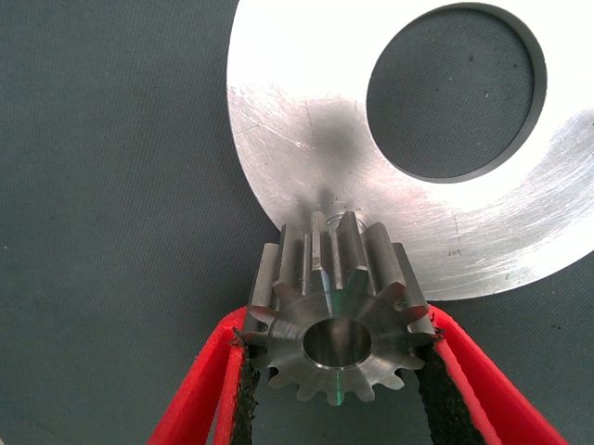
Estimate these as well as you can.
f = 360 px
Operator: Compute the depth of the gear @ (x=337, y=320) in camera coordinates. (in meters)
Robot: 0.081 meters
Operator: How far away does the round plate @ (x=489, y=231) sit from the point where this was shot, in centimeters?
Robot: 11.5 centimeters
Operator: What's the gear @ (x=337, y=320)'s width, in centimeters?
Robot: 4.0 centimeters
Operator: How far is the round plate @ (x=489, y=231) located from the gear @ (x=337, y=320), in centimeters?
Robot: 6.6 centimeters
